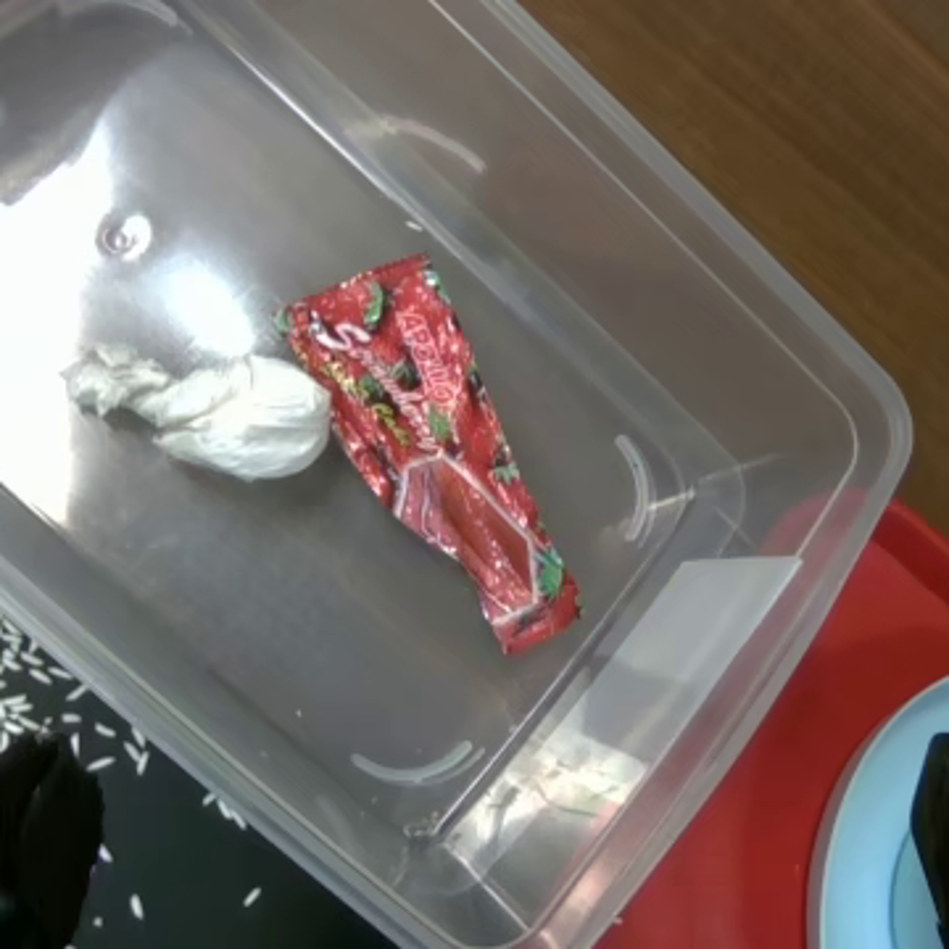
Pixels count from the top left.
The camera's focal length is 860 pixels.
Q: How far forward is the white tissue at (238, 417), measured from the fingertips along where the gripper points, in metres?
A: Along the tool axis, the white tissue at (238, 417) sits beyond the tool tip by 0.156 m.
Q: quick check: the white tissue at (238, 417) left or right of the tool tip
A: The lateral correction needed for the white tissue at (238, 417) is to the left.
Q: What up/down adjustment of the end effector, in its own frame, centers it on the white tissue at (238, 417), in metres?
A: In the tool frame, the vertical correction needed to align with the white tissue at (238, 417) is 0.020 m down.
